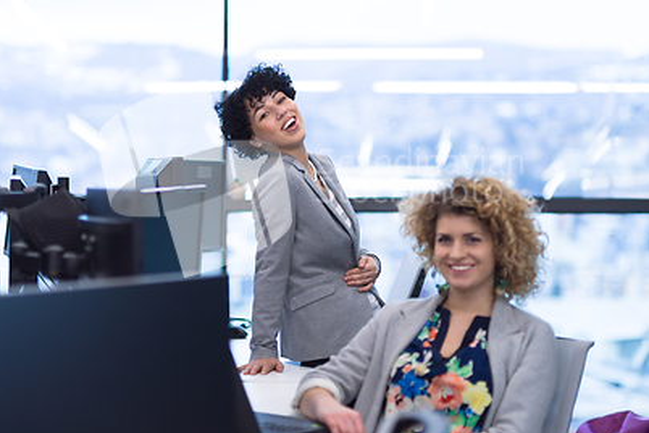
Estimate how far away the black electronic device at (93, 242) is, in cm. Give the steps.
Endpoints: (6, 238), (169, 227)
True size ≈ 34.0 cm
Apparent size = √((169 − 6)² + (238 − 227)²) = 163 px
Focal length ≈ 640 px
Depth = focal length × true size / apparent size = 640 × 34.0 / 163 = 133.5 cm
